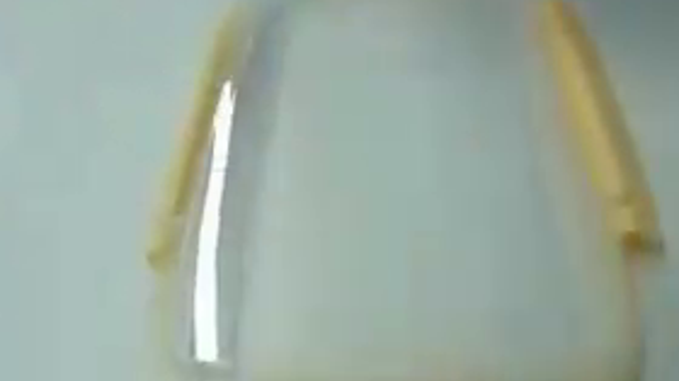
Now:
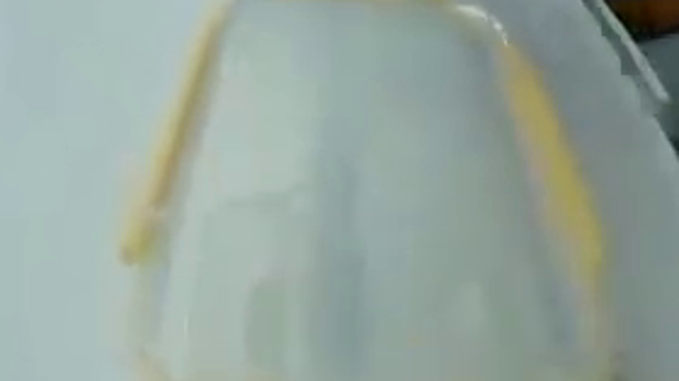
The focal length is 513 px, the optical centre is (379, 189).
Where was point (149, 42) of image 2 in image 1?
[0, 200]
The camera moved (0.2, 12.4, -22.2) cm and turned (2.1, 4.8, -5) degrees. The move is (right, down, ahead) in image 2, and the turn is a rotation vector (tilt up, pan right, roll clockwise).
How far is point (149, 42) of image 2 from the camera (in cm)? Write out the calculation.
In image 1: (0, 200)
Lens distortion: too large to triangulate
Estimated depth ≈ 40.4 cm
